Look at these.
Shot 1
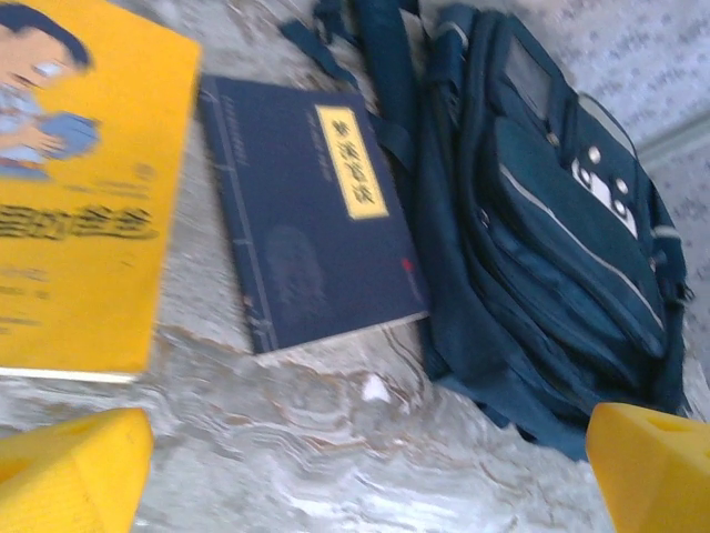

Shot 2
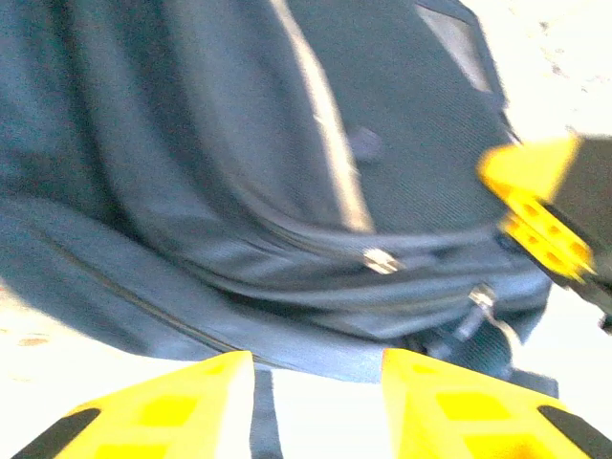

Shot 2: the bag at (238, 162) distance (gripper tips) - 0.080 metres
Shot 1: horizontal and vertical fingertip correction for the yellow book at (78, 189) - left 0.140 metres, up 0.016 metres
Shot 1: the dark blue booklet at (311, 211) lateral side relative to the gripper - left
